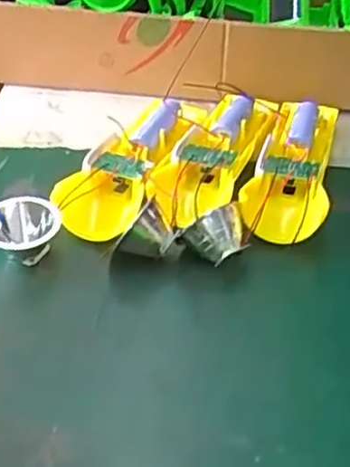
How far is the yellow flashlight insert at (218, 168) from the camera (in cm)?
47.6
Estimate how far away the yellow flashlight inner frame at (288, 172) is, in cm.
47.5
